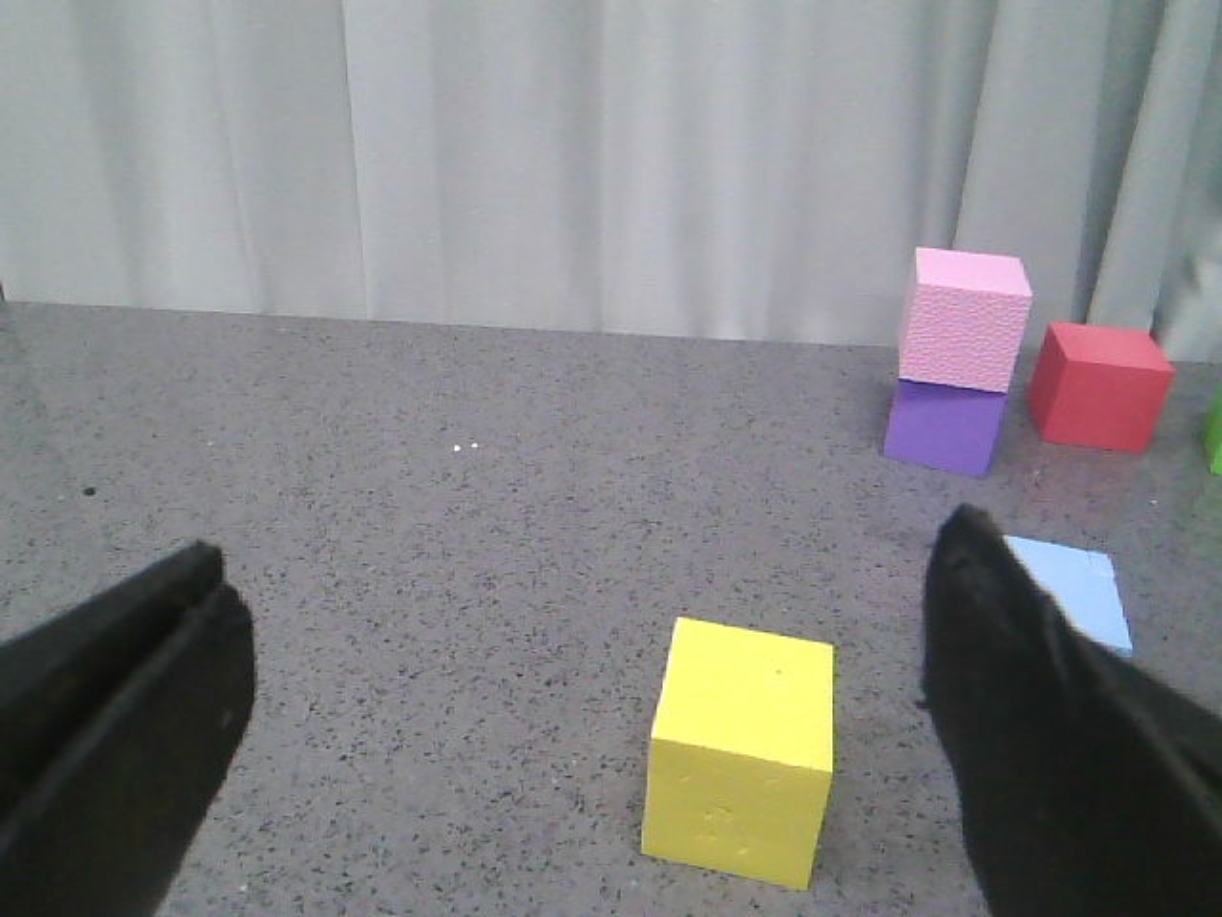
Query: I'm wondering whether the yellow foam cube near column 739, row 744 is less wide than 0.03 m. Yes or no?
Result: no
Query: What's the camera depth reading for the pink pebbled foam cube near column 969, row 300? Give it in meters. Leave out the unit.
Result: 0.517
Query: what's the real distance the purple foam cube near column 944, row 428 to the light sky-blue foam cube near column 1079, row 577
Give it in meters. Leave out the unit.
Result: 0.177
